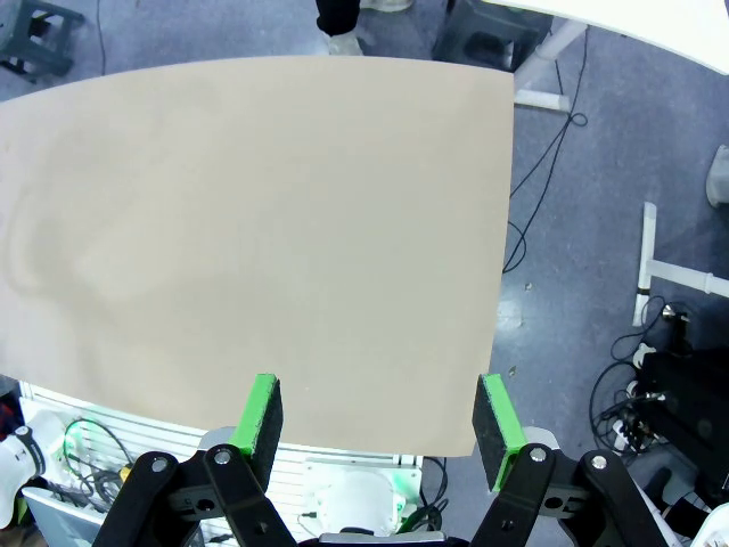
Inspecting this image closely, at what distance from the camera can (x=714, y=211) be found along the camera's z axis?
135.3 cm

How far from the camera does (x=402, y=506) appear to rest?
2.481 ft

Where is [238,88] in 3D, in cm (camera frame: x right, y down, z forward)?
(-18.9, -28.8, 54.7)

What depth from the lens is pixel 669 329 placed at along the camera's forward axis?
56.98 inches

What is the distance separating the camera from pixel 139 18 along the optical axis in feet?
4.41

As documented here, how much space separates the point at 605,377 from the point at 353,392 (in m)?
1.37

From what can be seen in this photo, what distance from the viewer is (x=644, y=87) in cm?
129.6

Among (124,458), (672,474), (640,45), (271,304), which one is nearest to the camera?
(271,304)

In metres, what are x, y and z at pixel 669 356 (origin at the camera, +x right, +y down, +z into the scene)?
(1.216, 0.295, 1.325)

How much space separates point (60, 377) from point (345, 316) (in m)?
0.59

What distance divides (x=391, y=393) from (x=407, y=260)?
0.663 feet

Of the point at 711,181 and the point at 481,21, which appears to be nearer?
the point at 481,21

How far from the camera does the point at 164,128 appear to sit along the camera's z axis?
56.0 centimetres

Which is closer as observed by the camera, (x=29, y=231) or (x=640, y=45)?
(x=29, y=231)

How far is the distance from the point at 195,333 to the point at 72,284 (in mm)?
268

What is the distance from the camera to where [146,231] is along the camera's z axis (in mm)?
586

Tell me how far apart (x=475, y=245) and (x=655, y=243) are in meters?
1.33

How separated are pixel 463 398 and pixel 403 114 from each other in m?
0.43

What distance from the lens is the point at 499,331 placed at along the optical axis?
1496 mm

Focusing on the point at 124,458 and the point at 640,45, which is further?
the point at 640,45

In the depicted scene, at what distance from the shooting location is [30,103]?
0.56 meters

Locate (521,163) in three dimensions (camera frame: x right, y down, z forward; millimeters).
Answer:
(564, -432, 1389)

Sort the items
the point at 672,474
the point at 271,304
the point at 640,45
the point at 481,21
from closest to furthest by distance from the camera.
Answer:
the point at 271,304 < the point at 481,21 < the point at 640,45 < the point at 672,474
